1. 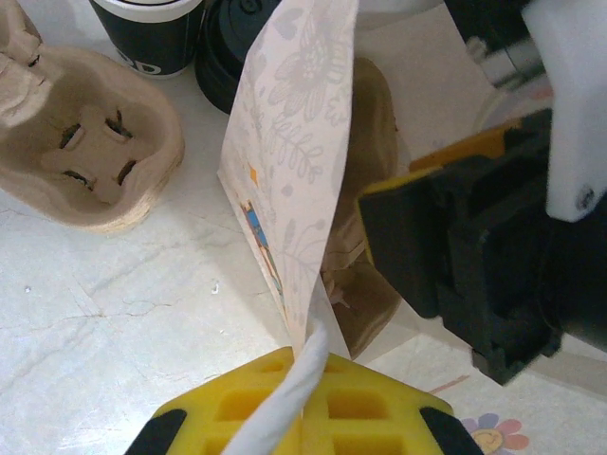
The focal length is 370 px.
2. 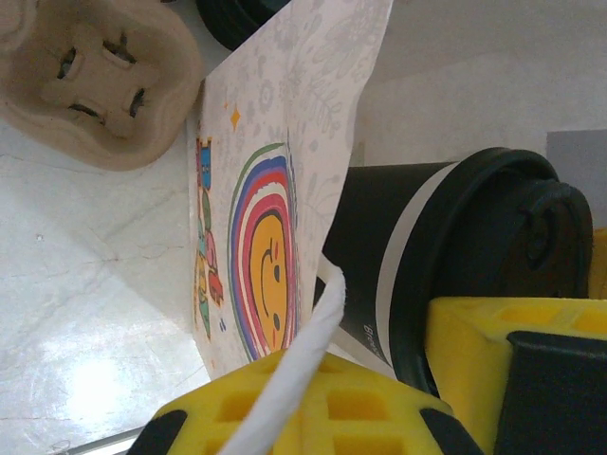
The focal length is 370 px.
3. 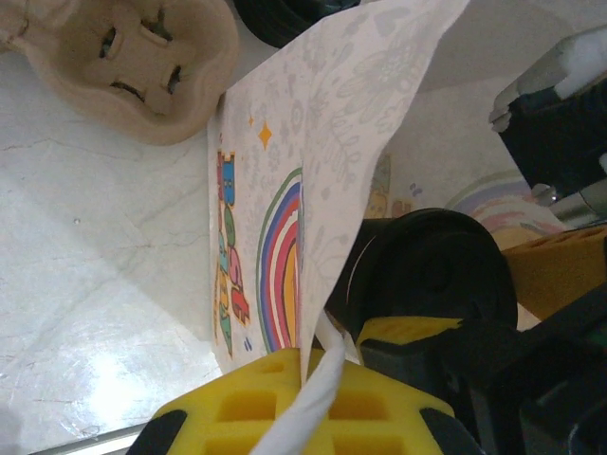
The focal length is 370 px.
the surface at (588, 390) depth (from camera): 7.4 centimeters.
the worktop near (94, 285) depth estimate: 28.5 centimeters.
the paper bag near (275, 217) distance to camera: 13.7 centimeters.
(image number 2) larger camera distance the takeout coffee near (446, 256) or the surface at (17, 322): The surface at (17, 322).
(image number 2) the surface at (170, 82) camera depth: 24.6 centimeters.
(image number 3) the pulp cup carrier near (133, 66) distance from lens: 25.4 centimeters.
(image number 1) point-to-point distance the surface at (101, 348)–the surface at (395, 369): 25.4 centimeters.
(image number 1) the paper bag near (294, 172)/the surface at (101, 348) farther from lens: The surface at (101, 348).
